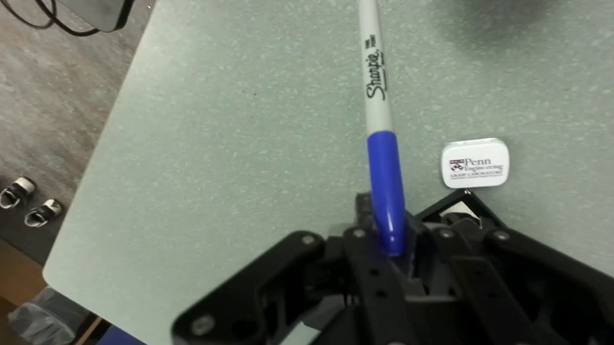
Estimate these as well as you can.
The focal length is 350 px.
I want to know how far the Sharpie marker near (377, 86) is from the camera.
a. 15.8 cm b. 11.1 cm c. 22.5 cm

a

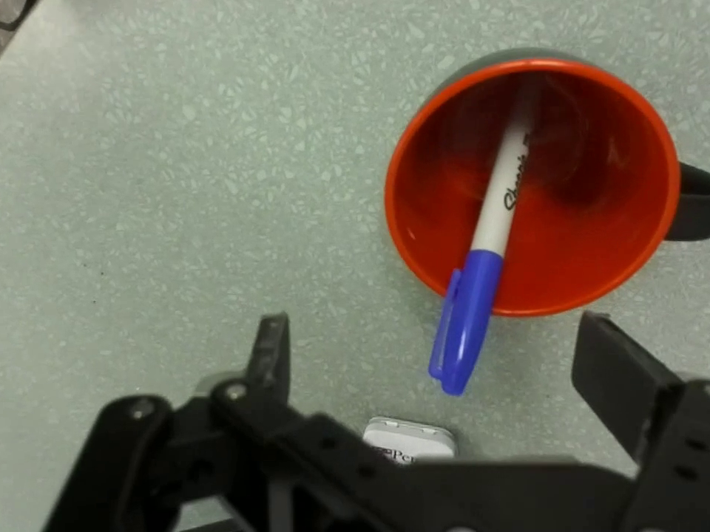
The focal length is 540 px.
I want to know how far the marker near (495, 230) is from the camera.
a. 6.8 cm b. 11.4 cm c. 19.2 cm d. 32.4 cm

c

